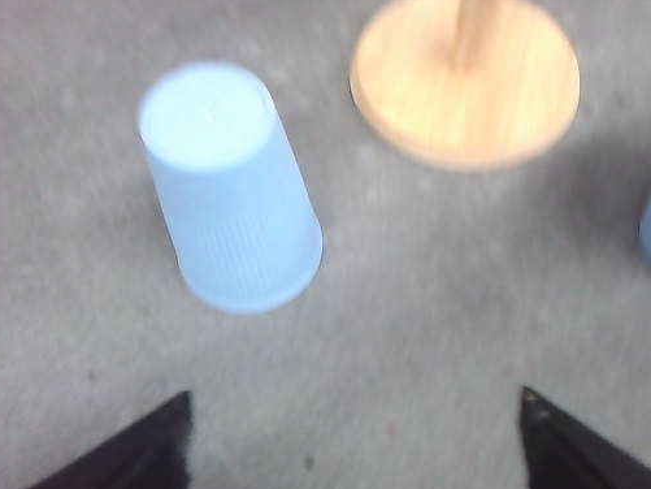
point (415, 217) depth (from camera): 35.5 centimeters.
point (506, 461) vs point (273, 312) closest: Point (506, 461).
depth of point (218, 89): 26.3 centimeters.
